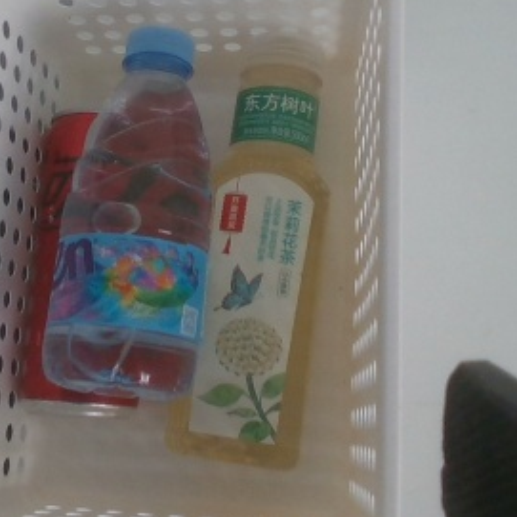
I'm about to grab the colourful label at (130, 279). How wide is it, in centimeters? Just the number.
3.4

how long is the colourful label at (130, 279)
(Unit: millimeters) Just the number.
62

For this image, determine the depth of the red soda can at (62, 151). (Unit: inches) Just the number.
17.0

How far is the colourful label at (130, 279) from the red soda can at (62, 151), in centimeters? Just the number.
12.4

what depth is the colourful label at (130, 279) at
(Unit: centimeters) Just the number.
32.8

